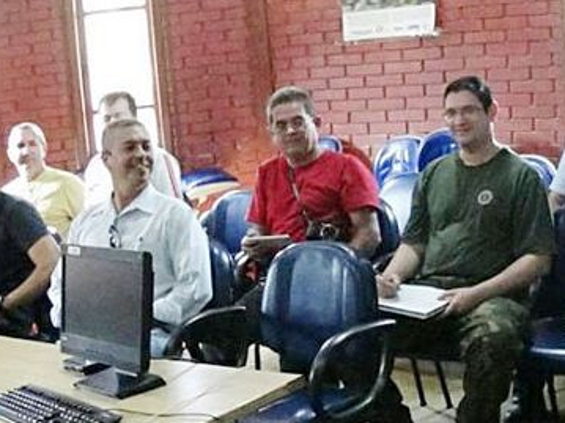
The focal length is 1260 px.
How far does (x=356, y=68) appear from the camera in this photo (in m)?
8.05

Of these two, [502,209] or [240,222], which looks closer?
[502,209]

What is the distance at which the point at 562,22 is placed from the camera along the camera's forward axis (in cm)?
714

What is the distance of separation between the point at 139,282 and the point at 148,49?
5.33 m

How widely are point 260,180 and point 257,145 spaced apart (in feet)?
10.2

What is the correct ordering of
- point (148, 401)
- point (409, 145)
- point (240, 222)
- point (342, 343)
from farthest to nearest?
1. point (409, 145)
2. point (240, 222)
3. point (342, 343)
4. point (148, 401)

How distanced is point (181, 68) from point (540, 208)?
14.3 ft

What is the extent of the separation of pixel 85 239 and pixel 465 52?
3481mm

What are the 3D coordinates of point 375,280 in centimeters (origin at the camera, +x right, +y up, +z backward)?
(32, -24, -433)

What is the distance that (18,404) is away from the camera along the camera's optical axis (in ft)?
11.5

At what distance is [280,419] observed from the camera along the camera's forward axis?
13.3ft

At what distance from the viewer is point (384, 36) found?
7.88m

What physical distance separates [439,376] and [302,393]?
1.41m

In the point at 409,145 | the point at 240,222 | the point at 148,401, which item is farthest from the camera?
the point at 409,145

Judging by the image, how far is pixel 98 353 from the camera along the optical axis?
370cm

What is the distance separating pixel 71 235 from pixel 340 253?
1135 millimetres

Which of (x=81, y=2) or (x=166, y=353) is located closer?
(x=166, y=353)

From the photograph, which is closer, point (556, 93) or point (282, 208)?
point (282, 208)

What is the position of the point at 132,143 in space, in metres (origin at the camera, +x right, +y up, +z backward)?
(-0.53, 0.24, -4.59)

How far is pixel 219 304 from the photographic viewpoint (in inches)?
200

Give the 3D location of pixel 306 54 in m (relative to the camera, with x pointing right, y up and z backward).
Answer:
(0.16, 1.03, -8.29)

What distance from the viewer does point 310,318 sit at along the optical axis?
4.41m

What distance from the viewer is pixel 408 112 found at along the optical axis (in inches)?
310
